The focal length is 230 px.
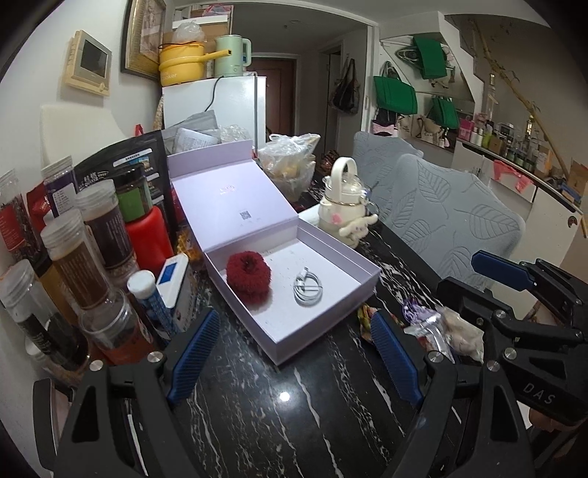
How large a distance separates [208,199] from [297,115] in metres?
3.698

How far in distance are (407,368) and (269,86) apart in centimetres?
414.1

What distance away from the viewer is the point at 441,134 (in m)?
1.890

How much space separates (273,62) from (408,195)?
3.778 m

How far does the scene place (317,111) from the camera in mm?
2929

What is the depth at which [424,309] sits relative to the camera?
0.314 m

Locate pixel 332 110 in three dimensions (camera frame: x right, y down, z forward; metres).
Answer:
(0.539, -1.891, 2.633)

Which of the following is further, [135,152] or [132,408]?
[135,152]

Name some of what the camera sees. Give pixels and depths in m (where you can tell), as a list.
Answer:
- open lilac box (353, 294): 0.325 m
- coiled white cable (308, 287)
- fuzzy red scrunchie (248, 276): 0.345 m
- black marbled tabletop (279, 397): 0.239 m

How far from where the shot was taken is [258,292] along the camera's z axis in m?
0.343

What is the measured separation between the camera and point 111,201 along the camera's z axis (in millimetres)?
201

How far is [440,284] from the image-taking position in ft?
0.380

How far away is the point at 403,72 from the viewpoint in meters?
1.514

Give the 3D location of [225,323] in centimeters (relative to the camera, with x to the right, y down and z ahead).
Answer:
(-10.6, 11.7, 33.0)

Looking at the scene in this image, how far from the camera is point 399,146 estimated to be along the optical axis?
0.842 metres

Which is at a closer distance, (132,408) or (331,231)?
(132,408)

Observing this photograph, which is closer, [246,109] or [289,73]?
[246,109]

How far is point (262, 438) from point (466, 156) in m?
1.924
